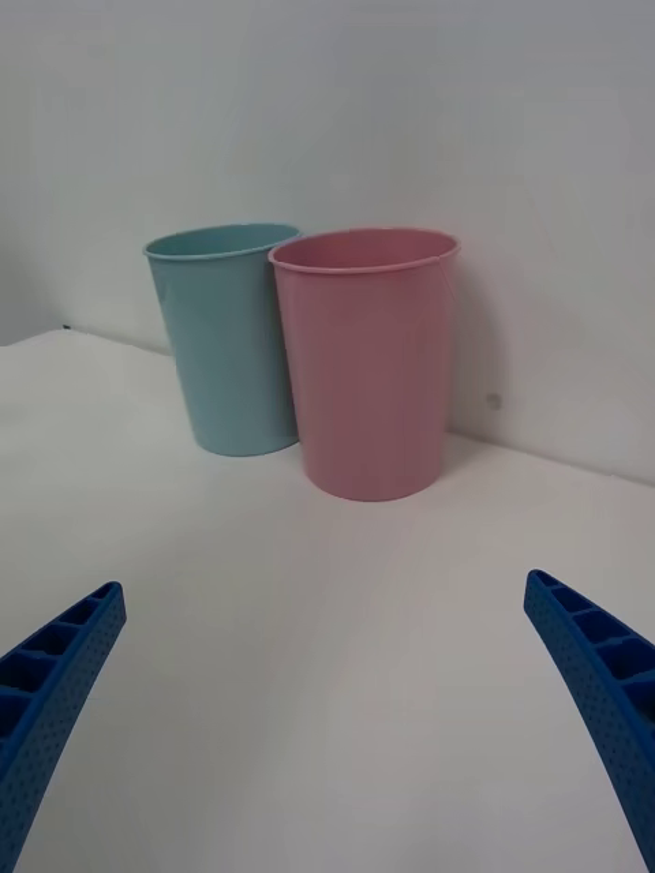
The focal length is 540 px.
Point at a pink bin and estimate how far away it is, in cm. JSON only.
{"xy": [367, 337], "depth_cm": 42.4}
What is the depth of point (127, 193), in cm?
75.7
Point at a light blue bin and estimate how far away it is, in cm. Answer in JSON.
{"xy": [219, 304], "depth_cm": 50.2}
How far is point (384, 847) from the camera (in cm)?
26.6
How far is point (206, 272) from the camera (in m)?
0.483
